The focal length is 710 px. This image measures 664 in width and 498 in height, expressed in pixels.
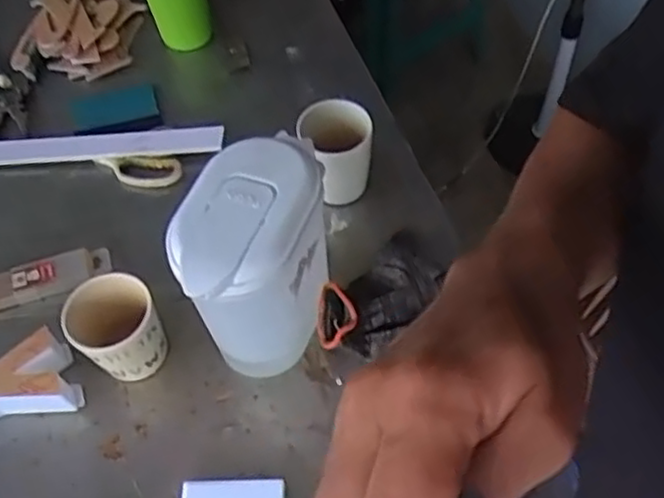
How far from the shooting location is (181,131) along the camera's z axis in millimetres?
826

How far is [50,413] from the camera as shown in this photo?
67.1cm

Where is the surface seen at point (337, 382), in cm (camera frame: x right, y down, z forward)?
(0.5, 12.3, 65.6)

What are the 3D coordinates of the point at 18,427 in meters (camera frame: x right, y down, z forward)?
(-0.290, 0.165, 0.678)

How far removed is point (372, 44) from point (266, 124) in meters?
0.783

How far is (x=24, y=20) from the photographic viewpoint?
103.8 cm

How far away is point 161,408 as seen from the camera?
0.664 m

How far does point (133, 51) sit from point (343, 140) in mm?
400

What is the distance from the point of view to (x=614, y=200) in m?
0.316

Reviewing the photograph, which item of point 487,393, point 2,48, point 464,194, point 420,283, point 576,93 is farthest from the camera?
point 464,194

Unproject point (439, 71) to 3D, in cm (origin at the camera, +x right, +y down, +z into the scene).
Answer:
(26.1, -43.1, 172.2)

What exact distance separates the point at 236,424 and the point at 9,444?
218 mm

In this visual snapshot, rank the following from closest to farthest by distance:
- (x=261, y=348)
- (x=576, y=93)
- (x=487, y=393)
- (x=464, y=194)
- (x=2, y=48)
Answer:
(x=487, y=393), (x=576, y=93), (x=261, y=348), (x=2, y=48), (x=464, y=194)

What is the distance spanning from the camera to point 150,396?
0.670m

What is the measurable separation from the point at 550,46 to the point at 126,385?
127.0cm

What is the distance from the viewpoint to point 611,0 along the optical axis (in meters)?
1.430

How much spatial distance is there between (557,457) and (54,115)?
81.1cm

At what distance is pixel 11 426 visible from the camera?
67.9 centimetres

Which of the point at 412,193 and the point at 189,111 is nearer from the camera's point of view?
the point at 412,193

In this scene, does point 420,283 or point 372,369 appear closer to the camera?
point 372,369

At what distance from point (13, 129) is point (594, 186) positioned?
0.772m

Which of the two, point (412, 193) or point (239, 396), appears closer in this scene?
point (239, 396)

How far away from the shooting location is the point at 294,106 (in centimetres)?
90.7
